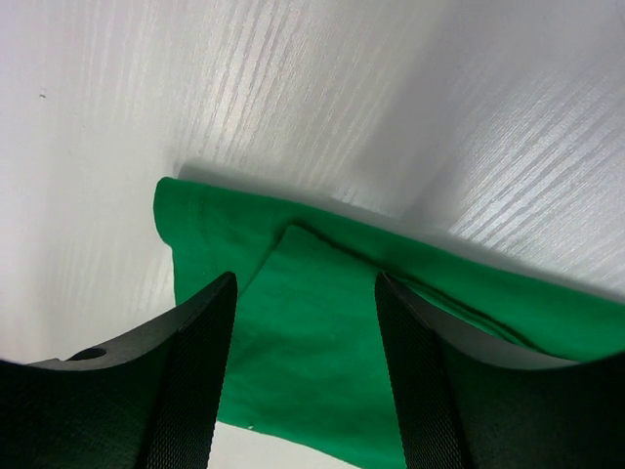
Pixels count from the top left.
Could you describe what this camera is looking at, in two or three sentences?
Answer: A green cloth lies folded and slightly rumpled on a pale, light grey surface. Two black gripper fingers reach in from the bottom of the view, over the cloth. Soft shadows fall across the surface, and the rest of it is mostly bare.
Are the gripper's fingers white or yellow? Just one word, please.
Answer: Black
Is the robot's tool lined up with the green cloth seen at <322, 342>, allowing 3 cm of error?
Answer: No.
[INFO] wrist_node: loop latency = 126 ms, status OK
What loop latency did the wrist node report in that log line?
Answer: The wrist node reported a loop latency of 126 ms.
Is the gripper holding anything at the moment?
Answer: The fingers are open over the fabric and don't appear to be gripping anything, though they may be touching it.
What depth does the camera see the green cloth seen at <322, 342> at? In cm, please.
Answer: 19.1 cm.
